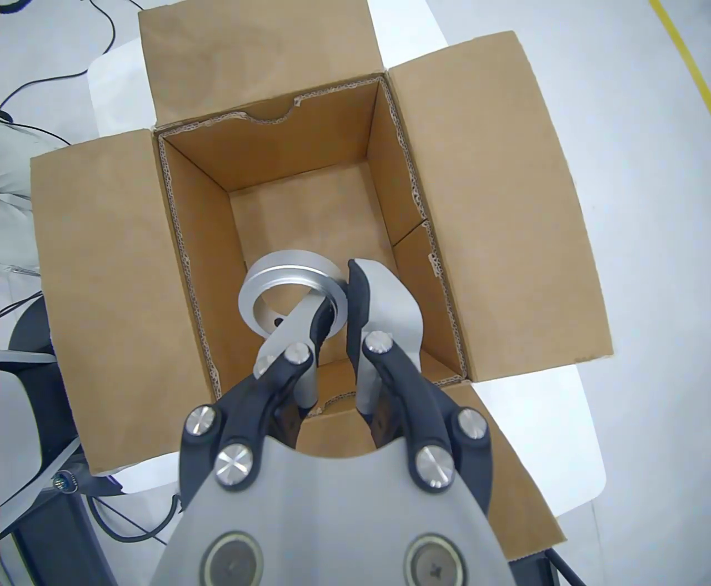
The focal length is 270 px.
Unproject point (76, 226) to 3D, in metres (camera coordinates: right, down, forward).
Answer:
(-0.240, -0.052, 0.228)

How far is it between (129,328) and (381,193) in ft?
1.083

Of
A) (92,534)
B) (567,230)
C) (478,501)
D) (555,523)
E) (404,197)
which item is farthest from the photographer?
(92,534)

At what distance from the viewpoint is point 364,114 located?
0.937 feet

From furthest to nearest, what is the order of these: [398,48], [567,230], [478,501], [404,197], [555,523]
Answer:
1. [398,48]
2. [404,197]
3. [567,230]
4. [555,523]
5. [478,501]

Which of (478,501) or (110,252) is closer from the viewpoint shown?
(478,501)

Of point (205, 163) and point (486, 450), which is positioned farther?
point (205, 163)

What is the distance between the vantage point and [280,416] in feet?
0.247

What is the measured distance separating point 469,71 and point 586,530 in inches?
64.81

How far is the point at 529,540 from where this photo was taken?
0.440ft

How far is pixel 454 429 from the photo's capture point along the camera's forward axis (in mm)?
67

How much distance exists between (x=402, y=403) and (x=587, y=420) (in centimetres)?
52.1

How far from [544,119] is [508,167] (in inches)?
2.18

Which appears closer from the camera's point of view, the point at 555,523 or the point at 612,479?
the point at 555,523

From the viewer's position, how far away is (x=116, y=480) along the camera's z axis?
625 millimetres

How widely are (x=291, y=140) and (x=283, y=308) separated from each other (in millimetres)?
221

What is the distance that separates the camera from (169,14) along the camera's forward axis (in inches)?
9.25

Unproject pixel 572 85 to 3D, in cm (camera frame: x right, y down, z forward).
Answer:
(100.1, -86.3, 102.7)

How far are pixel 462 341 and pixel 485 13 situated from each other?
1.566 meters

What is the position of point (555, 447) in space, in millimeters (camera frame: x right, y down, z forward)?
(335, 257, 384)

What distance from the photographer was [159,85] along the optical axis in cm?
24.1

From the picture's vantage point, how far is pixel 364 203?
39.9cm

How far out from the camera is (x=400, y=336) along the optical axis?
95 millimetres
